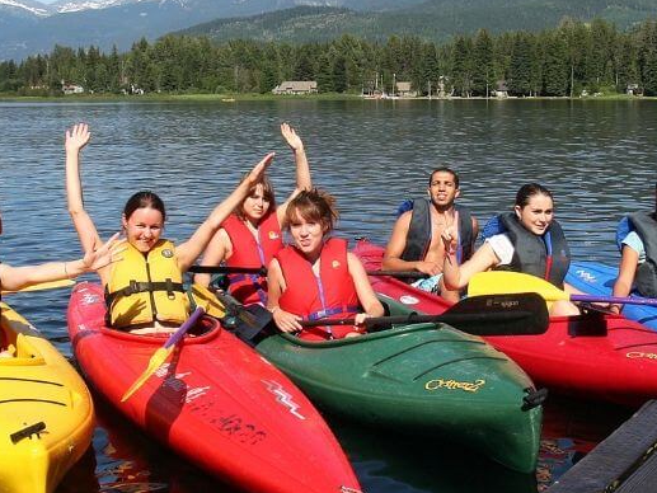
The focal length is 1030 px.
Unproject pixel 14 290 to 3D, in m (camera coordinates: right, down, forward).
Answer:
(-2.46, 0.34, 8.55)

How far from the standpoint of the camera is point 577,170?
1261 inches

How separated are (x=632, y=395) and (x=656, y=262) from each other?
1.99 metres

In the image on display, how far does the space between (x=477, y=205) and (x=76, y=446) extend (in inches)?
726

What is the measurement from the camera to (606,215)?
2198cm

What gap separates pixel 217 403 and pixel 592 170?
26.2 meters

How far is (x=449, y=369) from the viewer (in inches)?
301

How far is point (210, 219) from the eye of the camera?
989cm

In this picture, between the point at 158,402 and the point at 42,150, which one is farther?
the point at 42,150

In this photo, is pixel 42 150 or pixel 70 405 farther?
pixel 42 150

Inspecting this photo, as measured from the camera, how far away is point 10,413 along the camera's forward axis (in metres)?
6.91

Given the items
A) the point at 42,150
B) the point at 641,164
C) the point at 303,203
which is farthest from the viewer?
the point at 42,150

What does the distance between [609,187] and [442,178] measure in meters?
17.3

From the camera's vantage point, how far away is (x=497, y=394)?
7263mm

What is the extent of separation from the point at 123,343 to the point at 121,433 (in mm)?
812

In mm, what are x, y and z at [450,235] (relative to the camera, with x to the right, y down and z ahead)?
(1379, -121, 11556)

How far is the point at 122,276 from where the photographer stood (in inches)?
341

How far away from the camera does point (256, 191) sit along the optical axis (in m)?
10.8

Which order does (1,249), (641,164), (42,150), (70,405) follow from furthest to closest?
1. (42,150)
2. (641,164)
3. (1,249)
4. (70,405)

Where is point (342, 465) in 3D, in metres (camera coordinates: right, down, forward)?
(0.10, 1.38, 6.58)

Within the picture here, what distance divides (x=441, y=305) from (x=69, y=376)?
158 inches

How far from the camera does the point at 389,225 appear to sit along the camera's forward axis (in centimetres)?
2121

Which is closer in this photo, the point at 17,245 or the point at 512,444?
the point at 512,444
